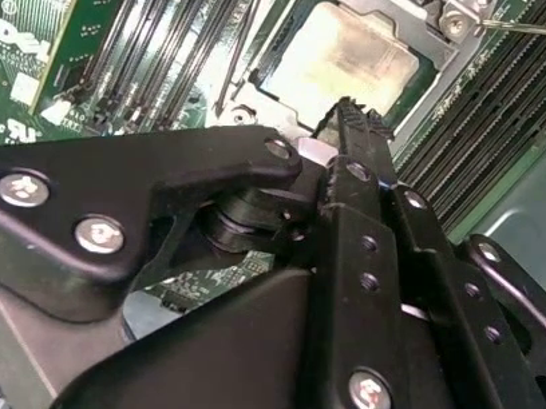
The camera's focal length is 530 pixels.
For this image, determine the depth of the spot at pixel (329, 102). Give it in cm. roughly 19.0 cm
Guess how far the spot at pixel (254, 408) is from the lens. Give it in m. roughly 0.064 m
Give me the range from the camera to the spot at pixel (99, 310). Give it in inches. roughly 2.8 in
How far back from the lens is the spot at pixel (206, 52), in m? roughly 0.188 m
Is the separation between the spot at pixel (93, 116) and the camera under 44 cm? yes
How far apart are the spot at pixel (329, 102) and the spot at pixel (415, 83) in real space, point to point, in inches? roughly 1.3 in
